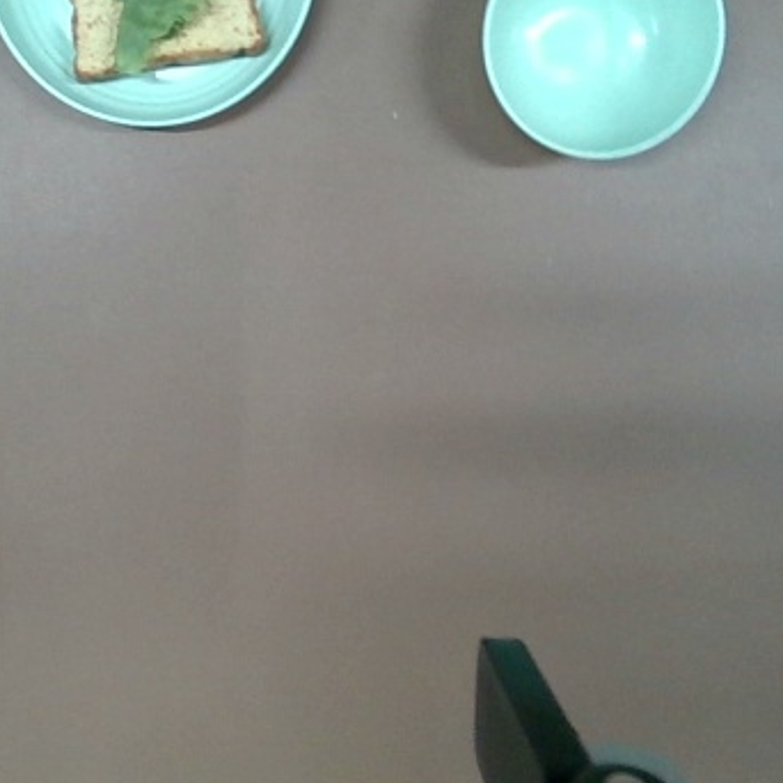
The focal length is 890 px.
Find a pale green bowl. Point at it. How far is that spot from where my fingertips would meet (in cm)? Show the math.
Where the fingertips would meet: pixel (217, 686), depth ≈ 16.4 cm
Pale green bowl: pixel (603, 14), depth ≈ 53.3 cm
Ahead = object depth − fingertip depth = 53.3 − 16.4 = 36.9 cm
Right of the fingertips ≈ 21.0 cm
Down from the fingertips ≈ -26.5 cm
Straight-line distance = √(ahead² + right² + down²) = √(36.9² + 21.0² + (-26.5)²) = 50.0 cm
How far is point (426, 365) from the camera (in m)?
0.581
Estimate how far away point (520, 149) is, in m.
0.558
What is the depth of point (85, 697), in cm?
62.2
